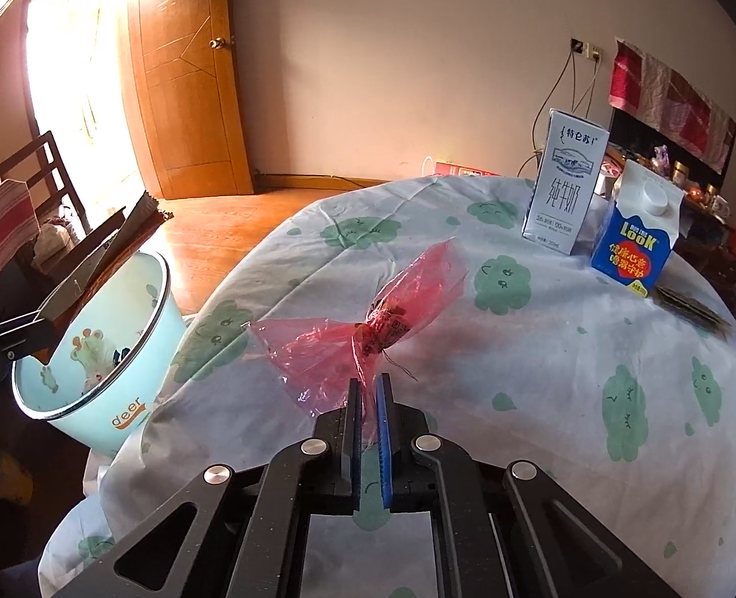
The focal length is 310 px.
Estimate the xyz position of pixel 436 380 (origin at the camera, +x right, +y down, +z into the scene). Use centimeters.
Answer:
(3.8, 4.5, 16.6)

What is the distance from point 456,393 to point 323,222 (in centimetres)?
18.4

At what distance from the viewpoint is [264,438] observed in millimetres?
134

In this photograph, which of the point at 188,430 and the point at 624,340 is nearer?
the point at 188,430

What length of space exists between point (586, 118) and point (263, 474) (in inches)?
70.15

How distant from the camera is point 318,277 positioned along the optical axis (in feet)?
0.717

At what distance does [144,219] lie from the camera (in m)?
0.166

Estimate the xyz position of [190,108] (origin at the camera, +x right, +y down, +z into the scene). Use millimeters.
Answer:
(-1036, -1129, 1365)

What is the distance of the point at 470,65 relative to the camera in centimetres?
111.6

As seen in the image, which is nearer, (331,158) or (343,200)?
(343,200)

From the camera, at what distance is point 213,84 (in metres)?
1.260

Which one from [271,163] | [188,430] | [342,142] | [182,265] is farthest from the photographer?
[271,163]

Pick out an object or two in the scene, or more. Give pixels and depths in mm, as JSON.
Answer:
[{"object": "bin", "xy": [110, 380], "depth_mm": 163}, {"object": "table", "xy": [545, 370], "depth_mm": 167}, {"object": "bag", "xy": [368, 325], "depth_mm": 160}]

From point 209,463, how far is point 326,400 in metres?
0.067

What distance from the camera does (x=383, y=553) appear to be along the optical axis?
3.85 inches

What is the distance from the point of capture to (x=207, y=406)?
0.142 metres

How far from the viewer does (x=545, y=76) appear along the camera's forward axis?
3.360 feet

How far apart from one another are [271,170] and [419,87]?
99.7 cm
